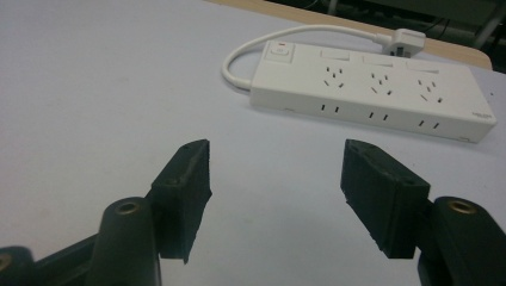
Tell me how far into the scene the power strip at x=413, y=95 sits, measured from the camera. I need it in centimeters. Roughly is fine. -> About 24 centimeters
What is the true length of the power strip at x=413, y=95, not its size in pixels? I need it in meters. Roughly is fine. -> About 0.21 meters
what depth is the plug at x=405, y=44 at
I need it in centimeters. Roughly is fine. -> About 29 centimeters
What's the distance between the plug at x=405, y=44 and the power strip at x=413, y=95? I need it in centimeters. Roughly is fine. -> About 9 centimeters
